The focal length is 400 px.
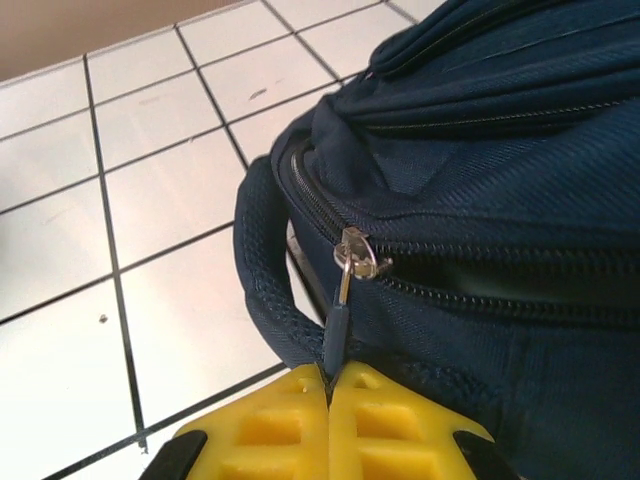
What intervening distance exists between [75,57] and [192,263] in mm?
335

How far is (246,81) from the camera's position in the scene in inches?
13.50

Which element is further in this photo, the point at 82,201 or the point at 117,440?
the point at 82,201

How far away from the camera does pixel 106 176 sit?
0.965 ft

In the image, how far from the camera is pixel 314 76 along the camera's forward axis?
1.092 ft

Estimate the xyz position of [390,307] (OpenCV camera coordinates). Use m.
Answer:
(0.018, 0.016, 0.100)

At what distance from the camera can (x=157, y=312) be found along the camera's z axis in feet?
0.717

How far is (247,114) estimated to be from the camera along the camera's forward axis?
1.032ft

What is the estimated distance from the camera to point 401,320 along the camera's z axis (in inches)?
3.99

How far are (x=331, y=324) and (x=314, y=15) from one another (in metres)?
0.396

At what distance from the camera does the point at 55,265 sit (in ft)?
0.818

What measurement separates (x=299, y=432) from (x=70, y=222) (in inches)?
10.57

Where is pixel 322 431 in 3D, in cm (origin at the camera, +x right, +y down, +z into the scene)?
(0.0, 3.0, 6.3)

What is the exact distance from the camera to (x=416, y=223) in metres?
0.093

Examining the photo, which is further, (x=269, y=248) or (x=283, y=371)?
(x=283, y=371)

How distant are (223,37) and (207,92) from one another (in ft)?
0.310

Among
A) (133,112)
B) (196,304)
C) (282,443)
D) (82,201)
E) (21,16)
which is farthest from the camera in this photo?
(21,16)
